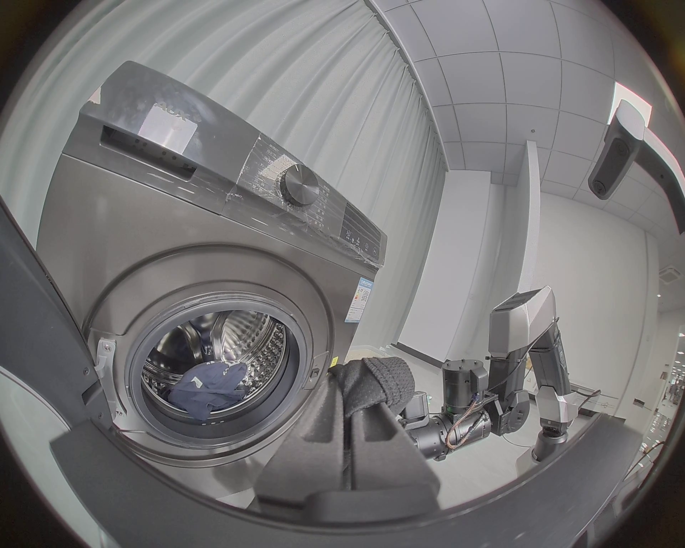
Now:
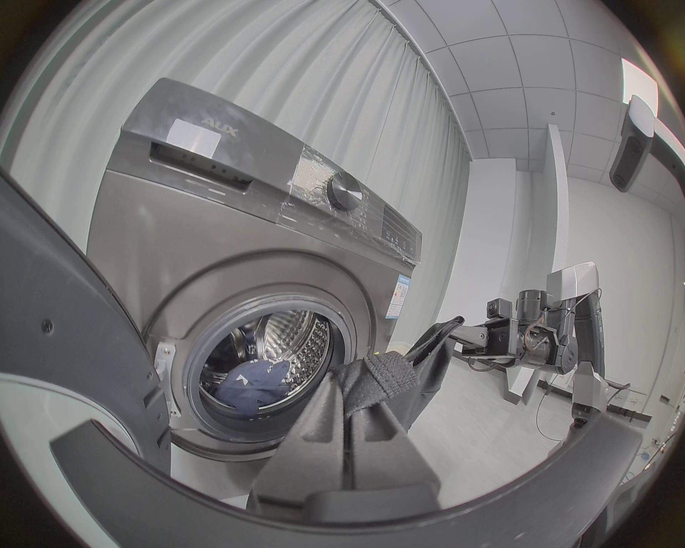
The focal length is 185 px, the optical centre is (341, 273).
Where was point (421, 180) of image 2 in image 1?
[395, 186]
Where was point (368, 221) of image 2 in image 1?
[325, 219]
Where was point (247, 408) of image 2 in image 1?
[198, 412]
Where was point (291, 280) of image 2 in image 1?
[238, 278]
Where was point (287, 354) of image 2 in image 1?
[246, 356]
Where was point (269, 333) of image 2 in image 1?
[228, 333]
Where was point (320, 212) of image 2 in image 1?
[271, 205]
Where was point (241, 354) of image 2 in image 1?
[198, 355]
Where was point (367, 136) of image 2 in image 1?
[344, 137]
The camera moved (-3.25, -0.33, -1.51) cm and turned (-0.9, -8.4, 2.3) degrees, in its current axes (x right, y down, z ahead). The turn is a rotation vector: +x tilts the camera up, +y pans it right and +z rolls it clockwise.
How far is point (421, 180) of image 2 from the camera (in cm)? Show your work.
In image 1: (395, 186)
Lens distortion: too large to triangulate
Depth by eye ≈ 132.8 cm
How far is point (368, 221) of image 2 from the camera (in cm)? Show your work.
In image 1: (325, 219)
Lens distortion: small
With the camera's turn undone = (325, 219) rotated by (0.9, 8.4, -2.3) degrees = (350, 216)
Parallax in x = 350 − 368 = -18 px
Pixels from centre = 350 − 341 = 9 px
Depth = (focal length × move right − pixels from centre × move ahead) / parallax = (185 × (-3.25) − 9 × (-1.51)) / (-18) = (-601.25 − (-13.59)) / (-18) = -587.66 / (-18) = 32.6 cm
